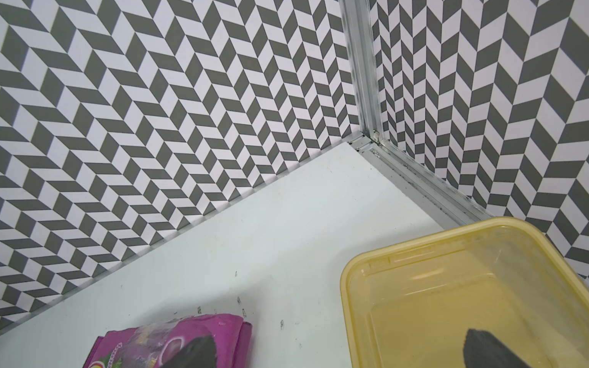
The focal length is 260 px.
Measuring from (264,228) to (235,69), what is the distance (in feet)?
0.734

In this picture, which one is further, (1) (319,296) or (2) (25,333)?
(2) (25,333)

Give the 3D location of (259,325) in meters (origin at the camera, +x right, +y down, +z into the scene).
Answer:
(-0.037, 0.148, 0.286)

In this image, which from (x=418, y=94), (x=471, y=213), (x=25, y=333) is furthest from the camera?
(x=25, y=333)

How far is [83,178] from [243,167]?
223 millimetres

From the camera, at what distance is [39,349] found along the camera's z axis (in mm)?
381

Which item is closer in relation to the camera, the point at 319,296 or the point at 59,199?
the point at 319,296

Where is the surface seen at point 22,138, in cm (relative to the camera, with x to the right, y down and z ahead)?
(-32.8, -5.1, 34.3)

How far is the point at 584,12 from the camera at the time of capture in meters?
0.174

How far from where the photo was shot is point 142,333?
261 millimetres

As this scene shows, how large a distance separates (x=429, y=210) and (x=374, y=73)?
243 mm

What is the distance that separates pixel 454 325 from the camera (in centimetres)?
22.2

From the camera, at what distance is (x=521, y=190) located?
281 mm

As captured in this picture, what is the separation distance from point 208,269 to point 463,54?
414 mm

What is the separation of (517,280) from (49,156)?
1.820 feet

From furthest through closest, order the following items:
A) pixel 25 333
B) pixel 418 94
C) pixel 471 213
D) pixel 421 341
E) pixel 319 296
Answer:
pixel 25 333 → pixel 418 94 → pixel 471 213 → pixel 319 296 → pixel 421 341

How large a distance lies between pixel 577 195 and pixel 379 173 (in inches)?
8.94

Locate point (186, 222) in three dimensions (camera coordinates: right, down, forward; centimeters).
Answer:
(-18.9, 6.5, 47.4)

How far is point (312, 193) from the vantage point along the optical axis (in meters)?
0.424

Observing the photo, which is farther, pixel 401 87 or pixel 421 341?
pixel 401 87

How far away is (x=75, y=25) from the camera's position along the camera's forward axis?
0.310 metres

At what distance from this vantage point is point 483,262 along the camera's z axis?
0.237 m

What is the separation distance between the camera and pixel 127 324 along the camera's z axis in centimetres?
36.1
